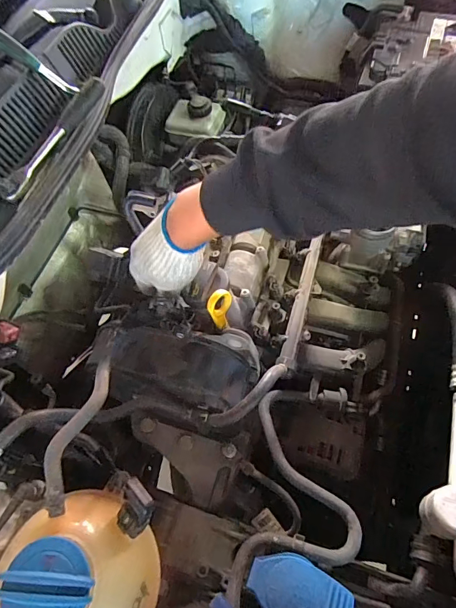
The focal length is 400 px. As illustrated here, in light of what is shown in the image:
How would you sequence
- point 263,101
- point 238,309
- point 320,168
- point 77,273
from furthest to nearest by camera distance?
point 263,101
point 77,273
point 238,309
point 320,168

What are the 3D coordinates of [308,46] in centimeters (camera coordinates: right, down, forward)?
(19.7, -63.0, 100.6)

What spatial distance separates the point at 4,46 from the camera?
1.660 feet

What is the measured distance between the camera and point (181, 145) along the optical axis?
889mm

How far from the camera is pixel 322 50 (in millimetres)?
1011

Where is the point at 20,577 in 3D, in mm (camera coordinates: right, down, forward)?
(-180, 237, 341)

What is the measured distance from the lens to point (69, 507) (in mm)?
395

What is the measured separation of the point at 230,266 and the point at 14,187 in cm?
30.2

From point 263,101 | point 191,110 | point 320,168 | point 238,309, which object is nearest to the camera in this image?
point 320,168

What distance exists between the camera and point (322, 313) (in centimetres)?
62.2

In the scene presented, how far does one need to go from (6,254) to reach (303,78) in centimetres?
87.5

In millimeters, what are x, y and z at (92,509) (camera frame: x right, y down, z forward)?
(-137, 208, 401)

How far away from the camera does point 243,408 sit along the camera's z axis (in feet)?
1.545

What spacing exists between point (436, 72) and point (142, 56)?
1.993 feet

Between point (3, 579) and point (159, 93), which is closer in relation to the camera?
point (3, 579)

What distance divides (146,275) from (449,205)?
1.052ft

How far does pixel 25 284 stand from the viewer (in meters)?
0.782

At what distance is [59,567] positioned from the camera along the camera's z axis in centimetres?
34.5

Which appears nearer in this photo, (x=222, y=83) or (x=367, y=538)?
(x=367, y=538)

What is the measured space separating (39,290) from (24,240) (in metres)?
0.378

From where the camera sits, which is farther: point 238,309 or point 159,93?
point 159,93

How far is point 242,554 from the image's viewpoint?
421 millimetres

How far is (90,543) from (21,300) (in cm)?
54.6
